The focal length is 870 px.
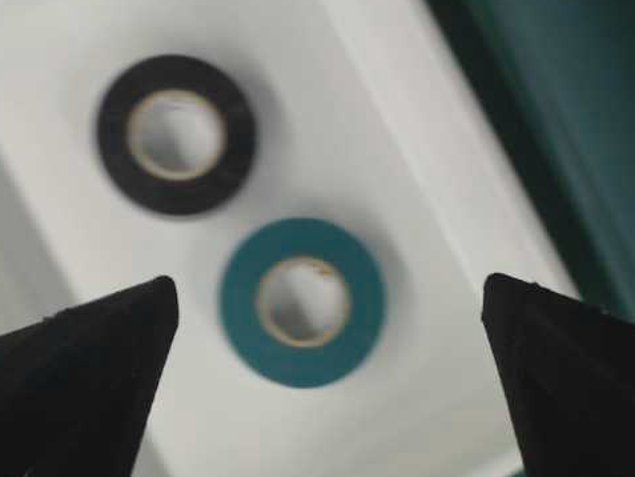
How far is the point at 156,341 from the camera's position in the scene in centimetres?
14.8

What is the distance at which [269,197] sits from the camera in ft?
1.247

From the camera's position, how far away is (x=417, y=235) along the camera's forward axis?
38.9 cm

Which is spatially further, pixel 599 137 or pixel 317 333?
pixel 599 137

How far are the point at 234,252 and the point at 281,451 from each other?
0.291 feet

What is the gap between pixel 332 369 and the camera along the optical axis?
355mm

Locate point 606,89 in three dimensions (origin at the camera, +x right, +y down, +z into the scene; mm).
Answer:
(133, -68, 396)

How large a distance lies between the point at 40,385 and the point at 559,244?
1.058 ft

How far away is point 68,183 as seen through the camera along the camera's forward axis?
1.209 ft

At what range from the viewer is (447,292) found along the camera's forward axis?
0.388 metres

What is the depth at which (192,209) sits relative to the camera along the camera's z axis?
0.355 meters

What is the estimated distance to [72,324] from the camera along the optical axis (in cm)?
12.3

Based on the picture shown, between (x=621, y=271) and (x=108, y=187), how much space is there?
23.1 cm

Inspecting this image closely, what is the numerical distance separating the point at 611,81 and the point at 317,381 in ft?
0.634

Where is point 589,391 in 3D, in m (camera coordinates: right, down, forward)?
(0.033, 0.019, 0.104)

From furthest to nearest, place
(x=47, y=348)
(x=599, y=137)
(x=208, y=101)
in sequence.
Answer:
(x=599, y=137)
(x=208, y=101)
(x=47, y=348)

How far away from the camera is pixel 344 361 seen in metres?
0.356

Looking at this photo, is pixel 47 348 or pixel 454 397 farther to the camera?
pixel 454 397

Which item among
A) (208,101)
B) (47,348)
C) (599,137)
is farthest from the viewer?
(599,137)

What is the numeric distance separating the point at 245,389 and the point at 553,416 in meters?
0.253

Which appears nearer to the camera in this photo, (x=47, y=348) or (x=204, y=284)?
(x=47, y=348)

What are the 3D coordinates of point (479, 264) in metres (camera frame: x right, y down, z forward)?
(0.073, 0.012, 0.386)

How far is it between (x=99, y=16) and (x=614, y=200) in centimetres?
24.3
